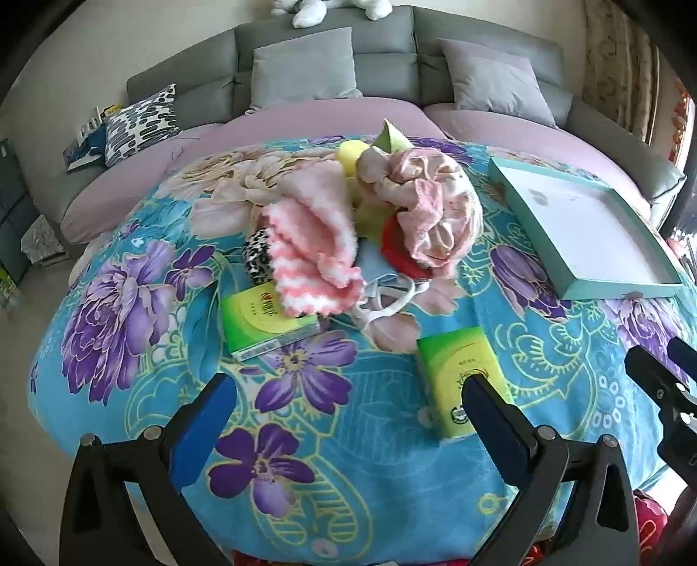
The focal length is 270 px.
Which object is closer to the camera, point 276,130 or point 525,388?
point 525,388

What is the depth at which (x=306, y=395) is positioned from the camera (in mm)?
159

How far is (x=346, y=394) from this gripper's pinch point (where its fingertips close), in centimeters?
3.6

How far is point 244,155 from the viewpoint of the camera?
16.50 inches

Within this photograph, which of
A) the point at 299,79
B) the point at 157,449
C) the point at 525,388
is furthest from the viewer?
the point at 299,79

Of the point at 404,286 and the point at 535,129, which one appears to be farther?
the point at 535,129

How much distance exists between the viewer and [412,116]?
0.569 m

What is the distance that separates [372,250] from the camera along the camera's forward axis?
204 mm

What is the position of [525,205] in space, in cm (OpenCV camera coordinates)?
(19.2, -10.2, 22.9)

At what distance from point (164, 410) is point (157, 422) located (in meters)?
0.012

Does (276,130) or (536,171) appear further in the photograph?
(276,130)

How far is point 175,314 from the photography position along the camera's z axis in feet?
0.669

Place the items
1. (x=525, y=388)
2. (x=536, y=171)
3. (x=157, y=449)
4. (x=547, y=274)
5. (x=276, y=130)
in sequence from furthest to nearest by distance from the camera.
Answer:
(x=276, y=130)
(x=536, y=171)
(x=547, y=274)
(x=525, y=388)
(x=157, y=449)

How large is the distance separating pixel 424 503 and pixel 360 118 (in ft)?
2.269

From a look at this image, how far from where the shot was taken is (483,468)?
118 mm

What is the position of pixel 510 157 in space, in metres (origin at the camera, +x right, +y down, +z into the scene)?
(0.303, -0.265, 0.378)

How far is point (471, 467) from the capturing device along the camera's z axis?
0.392 feet

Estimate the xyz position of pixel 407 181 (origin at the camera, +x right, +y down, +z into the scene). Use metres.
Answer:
(0.040, -0.080, 0.166)

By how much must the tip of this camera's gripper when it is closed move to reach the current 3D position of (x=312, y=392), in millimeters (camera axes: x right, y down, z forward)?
(-21, 23, 30)

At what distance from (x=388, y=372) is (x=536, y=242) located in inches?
8.12

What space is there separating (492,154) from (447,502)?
50.7cm

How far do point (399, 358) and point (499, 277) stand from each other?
4.91 inches

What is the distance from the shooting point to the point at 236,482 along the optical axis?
0.401 feet

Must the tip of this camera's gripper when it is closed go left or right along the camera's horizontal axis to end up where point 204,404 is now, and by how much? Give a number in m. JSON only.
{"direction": "left", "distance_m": 0.051}

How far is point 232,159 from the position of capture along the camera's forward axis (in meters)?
0.411

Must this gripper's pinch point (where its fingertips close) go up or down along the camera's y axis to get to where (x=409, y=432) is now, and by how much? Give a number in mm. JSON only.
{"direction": "down", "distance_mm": 41}

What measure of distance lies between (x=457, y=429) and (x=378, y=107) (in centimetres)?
78.2
